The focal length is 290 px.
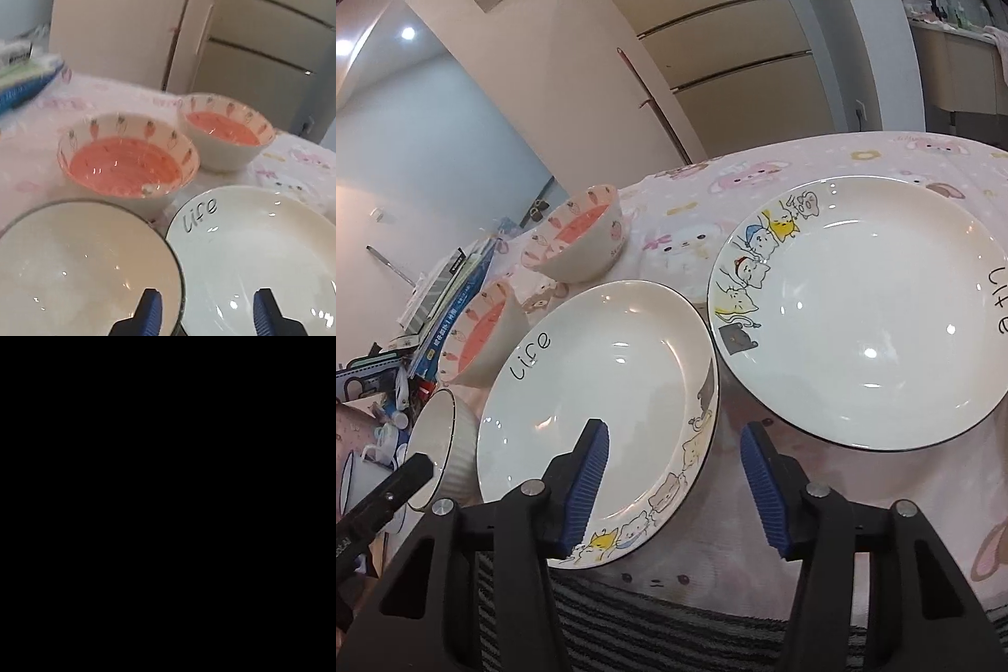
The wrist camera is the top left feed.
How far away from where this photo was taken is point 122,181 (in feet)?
0.92

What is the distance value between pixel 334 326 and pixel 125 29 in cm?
169.2

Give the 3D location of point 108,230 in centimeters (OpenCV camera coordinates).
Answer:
(-3.8, 3.8, 17.6)

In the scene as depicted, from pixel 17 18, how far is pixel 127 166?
3613 millimetres

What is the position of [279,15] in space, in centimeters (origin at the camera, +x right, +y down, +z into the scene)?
(42.5, -65.7, 100.9)

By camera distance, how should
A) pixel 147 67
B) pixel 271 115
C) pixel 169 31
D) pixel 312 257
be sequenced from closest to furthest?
pixel 312 257 < pixel 271 115 < pixel 169 31 < pixel 147 67

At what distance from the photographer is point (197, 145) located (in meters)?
0.31

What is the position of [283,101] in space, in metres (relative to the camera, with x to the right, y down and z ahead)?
(0.524, -0.328, 1.249)

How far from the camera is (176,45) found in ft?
4.58

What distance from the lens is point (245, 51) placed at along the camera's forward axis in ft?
3.70

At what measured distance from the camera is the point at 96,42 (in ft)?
5.21

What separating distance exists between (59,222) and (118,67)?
165.9 centimetres

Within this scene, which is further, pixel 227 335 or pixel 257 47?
pixel 257 47

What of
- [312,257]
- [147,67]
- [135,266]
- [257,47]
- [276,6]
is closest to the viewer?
[135,266]

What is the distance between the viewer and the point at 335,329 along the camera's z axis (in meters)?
0.19

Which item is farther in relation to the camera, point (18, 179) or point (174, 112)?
point (174, 112)

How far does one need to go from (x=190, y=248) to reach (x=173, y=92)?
1.41 m

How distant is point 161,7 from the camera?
1.43 meters

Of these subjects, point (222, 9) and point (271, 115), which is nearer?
point (222, 9)

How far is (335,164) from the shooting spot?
0.45m

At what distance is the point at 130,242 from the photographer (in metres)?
0.17

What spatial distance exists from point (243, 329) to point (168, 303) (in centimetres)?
8.9

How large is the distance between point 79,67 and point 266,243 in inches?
68.48
